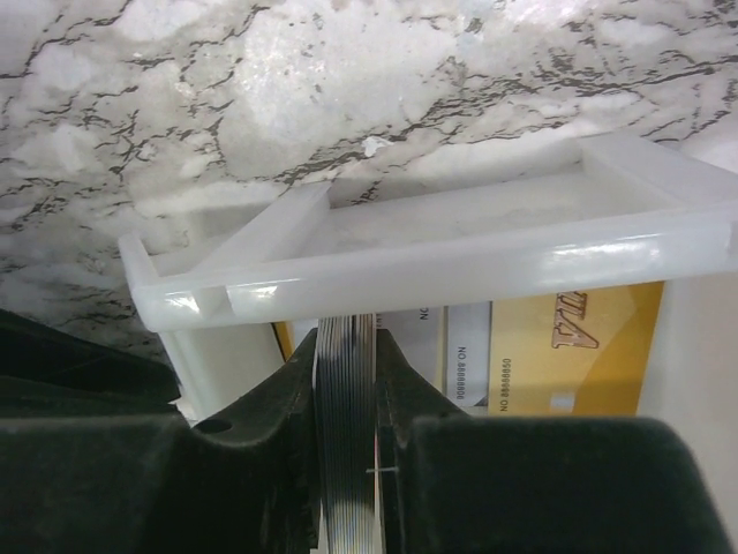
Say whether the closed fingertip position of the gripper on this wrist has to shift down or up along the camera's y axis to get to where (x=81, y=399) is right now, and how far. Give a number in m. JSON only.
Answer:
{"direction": "down", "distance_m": 0.019}

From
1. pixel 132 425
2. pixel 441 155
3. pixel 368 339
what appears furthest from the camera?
pixel 441 155

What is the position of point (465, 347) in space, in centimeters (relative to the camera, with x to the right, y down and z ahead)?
(3.4, 2.5, 16.7)

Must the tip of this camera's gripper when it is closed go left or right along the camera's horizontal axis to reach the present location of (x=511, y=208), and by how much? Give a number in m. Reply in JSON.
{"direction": "right", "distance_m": 0.045}

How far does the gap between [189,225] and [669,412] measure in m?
0.183

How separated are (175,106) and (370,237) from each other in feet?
0.270

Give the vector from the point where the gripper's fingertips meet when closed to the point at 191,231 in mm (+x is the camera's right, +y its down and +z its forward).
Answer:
(-61, -38, 19)

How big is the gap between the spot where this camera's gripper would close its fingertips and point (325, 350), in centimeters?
3.0

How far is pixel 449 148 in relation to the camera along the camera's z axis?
0.144 meters

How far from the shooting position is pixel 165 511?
36 millimetres

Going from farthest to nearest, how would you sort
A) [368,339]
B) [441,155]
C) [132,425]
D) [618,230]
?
[441,155]
[368,339]
[618,230]
[132,425]

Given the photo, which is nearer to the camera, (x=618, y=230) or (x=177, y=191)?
(x=618, y=230)

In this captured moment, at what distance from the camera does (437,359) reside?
17.1 cm

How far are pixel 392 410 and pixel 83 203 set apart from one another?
15.2 cm

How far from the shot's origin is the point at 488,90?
135mm

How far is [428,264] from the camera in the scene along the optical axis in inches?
3.19

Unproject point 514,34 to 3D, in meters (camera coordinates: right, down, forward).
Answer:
(0.041, -0.070, 0.128)

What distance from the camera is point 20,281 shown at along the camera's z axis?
188 mm

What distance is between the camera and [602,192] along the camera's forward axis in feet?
0.399

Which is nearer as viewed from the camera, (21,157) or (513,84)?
(513,84)

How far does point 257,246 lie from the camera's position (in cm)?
10.7

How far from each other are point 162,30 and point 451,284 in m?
0.126

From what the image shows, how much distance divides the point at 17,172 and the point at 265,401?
151 millimetres

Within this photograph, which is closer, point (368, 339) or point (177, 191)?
point (368, 339)

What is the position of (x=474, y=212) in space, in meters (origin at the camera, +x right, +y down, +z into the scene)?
(0.029, -0.019, 0.129)

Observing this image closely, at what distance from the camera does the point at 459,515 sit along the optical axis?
2.9 centimetres

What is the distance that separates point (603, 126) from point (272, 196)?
4.27 inches
